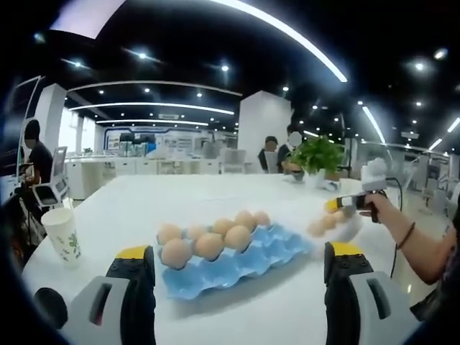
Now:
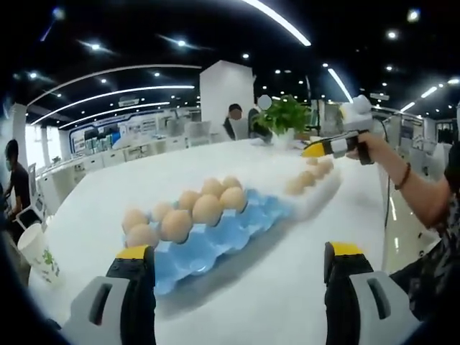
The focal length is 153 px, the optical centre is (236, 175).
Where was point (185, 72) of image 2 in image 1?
[227, 98]
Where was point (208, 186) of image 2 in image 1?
[241, 217]
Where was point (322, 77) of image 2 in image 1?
[356, 116]
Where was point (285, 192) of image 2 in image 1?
[307, 232]
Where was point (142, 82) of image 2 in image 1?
[184, 99]
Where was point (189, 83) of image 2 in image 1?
[229, 109]
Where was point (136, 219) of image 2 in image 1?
[172, 234]
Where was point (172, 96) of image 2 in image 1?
[212, 119]
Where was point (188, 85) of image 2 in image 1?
[228, 111]
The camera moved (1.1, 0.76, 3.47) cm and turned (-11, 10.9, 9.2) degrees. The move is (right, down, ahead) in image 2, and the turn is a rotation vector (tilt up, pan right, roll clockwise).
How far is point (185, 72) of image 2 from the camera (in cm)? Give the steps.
Match in image 1: (227, 98)
Lens distortion: too large to triangulate
Depth ≈ 372.8 cm
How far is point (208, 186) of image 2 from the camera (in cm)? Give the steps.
Match in image 1: (241, 217)
Lens distortion: small
With the camera's turn undone = (241, 217) rotated by (11, -10.9, -9.2) degrees = (216, 188)
Parallax in x = 216 - 208 = 8 px, too small to triangulate
Depth ≈ 25.6 cm
